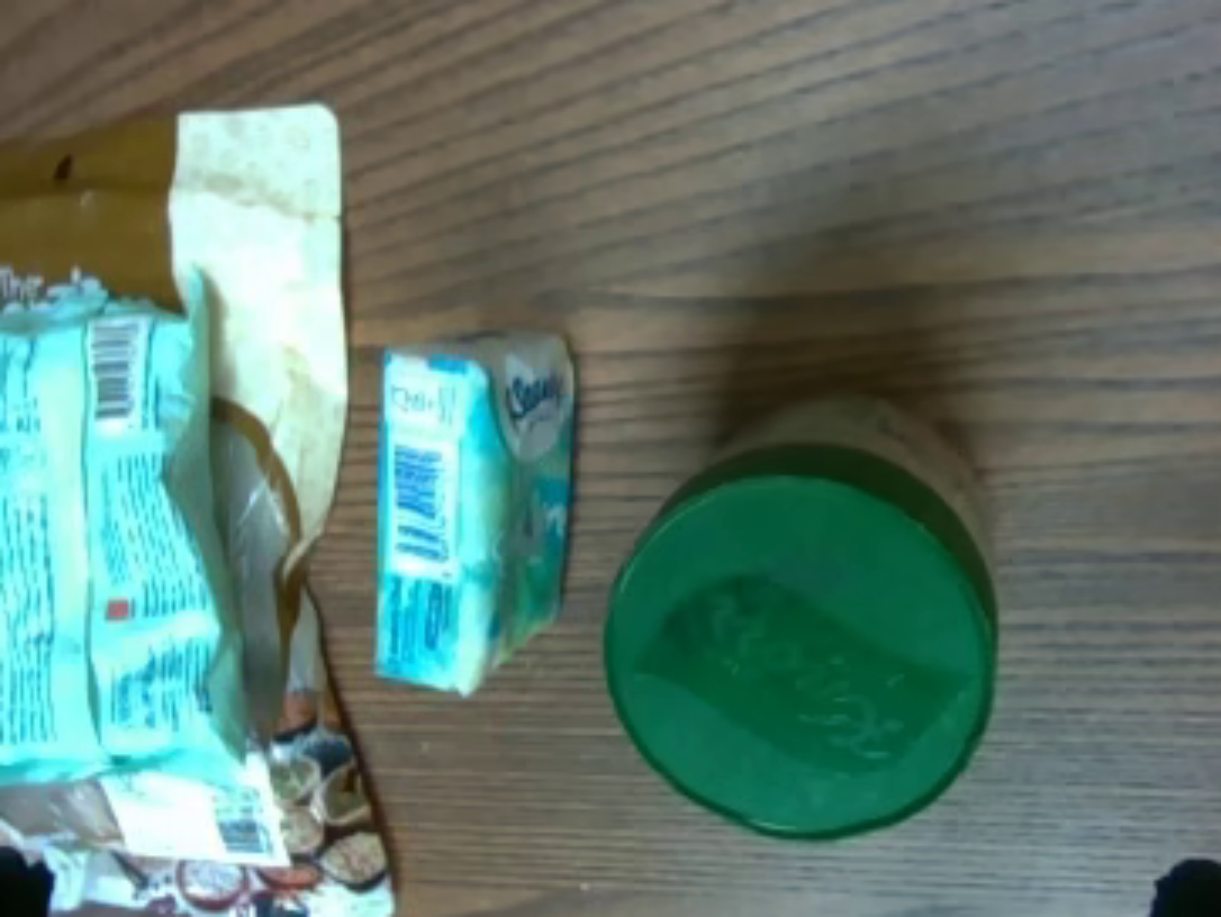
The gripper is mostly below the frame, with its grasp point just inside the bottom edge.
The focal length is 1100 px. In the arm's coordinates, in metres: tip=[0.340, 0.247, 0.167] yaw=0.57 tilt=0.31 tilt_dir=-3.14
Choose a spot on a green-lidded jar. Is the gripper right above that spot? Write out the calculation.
Green-lidded jar: pixel (804, 595)
Where the gripper would land: (770, 584)
Error right in the image ~ 0.006 m
Error up in the image ~ -0.002 m
Image right, in the arm's axes = (cos(yaw), sin(yaw)) = (cos(0.57), sin(0.57)) = (0.842, 0.540)
Image up, in the arm's axes = (-sin(yaw), cos(yaw)) = (-0.540, 0.842)
Move = error right * image right + error up * image up = 0.006 * (0.842, 0.540) + (-0.002) * (-0.540, 0.842) = (0.006, 0.002) m
Goal = tip + move = (0.340, 0.247) + (0.006, 0.002) = (0.346, 0.249) m
Length of the move = sqrt(0.006**2 + 0.002**2) = 0.006 m
Lined up (within 0.02 m)? 0.006 < 0.02, so yes
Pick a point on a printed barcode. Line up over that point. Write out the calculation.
Printed barcode: pixel (119, 332)
Where the gripper would land: (770, 584)
Error right in the image ~ -0.167 m
Error up in the image ~ 0.030 m
Image right, in the arm's axes = (cos(yaw), sin(yaw)) = (cos(0.57), sin(0.57)) = (0.842, 0.540)
Image up, in the arm's axes = (-sin(yaw), cos(yaw)) = (-0.540, 0.842)
Move = error right * image right + error up * image up = -0.167 * (0.842, 0.540) + 0.030 * (-0.540, 0.842) = (-0.157, -0.065) m
Goal = tip + move = (0.340, 0.247) + (-0.157, -0.065) = (0.183, 0.182) m
Length of the move = sqrt((-0.157)**2 + (-0.065)**2) = 0.170 m
Lined up to begin with (within 0.02 m)? 0.170 >= 0.02, so no
